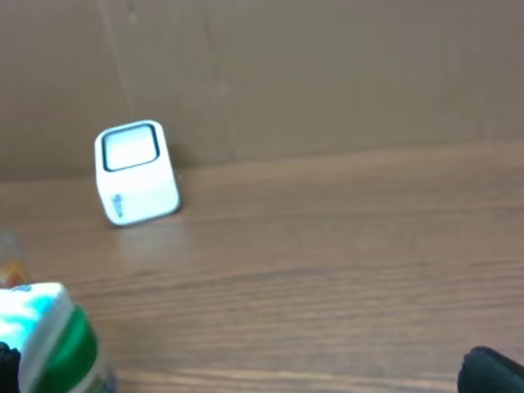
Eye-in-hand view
Input: Is the green lid at 72,358 left or right of the robot hand? Format: JSON
Output: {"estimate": "left"}
Input: Tool tip moves 8 inches along its heading. Still short of the green lid at 72,358 afterwards? Format: JSON
Output: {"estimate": false}
